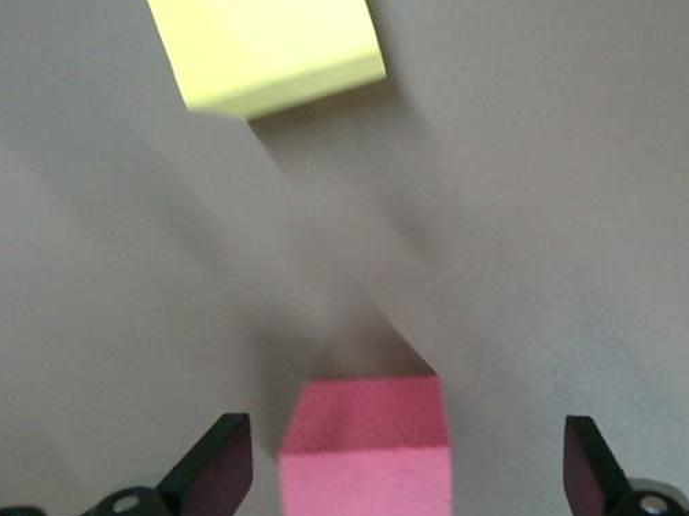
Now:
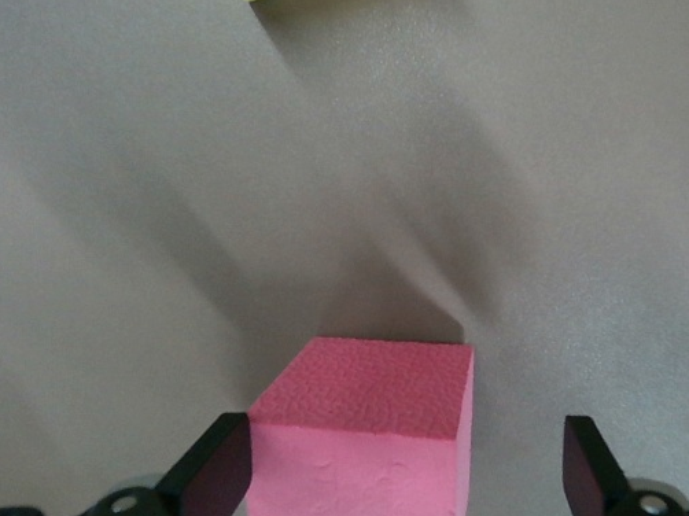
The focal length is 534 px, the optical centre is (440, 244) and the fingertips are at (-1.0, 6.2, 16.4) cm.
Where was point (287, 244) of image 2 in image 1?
[281, 307]
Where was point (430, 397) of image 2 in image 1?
[420, 418]
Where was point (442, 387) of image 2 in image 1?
[426, 410]
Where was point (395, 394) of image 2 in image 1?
[393, 419]
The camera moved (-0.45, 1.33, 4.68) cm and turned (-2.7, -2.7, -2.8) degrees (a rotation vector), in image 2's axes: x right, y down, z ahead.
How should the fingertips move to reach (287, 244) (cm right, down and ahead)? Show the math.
Match in image 1: (281, 307)
Lens distortion: small
With the camera's turn undone = (281, 307) rotated by (2.7, 2.7, 2.8) degrees = (306, 274)
Parallax in y = 274 - 244 = 30 px
Pixels from centre = 274 - 244 = 30 px
Depth = (focal length * move down - pixels from centre * move ahead) / parallax = (534 * 1.33 - 30 * 4.68) / 30 = (710.22 - 140.4) / 30 = 569.82 / 30 = 19.0 cm
Right of the camera = (x - centre x) * depth / focal length = (287 - 440) * 19.0 / 534 = -5.4 cm
Down from the camera = (y - centre y) * depth / focal length = (244 - 244) * 19.0 / 534 = 0.0 cm
From the fingertips = (right, down, depth) - fingertips = (-5.4, 0.0, 19.0) - (-1.0, 6.2, 16.4) = (-4.4, -6.2, 2.6) cm
Between the fingers? no
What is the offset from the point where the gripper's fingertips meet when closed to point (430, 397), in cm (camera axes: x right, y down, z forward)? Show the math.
Match in image 1: (420, 418)
Lens distortion: too large to triangulate
Estimated depth ~ 16.0 cm
Right of the camera = (x - centre x) * depth / focal length = (430 - 440) * 16.0 / 534 = -0.3 cm
Down from the camera = (y - centre y) * depth / focal length = (397 - 244) * 16.0 / 534 = 4.6 cm
From the fingertips = (right, down, depth) - fingertips = (-0.3, 4.6, 16.0) - (-1.0, 6.2, 16.4) = (0.7, -1.6, -0.4) cm
Between the fingers? maybe
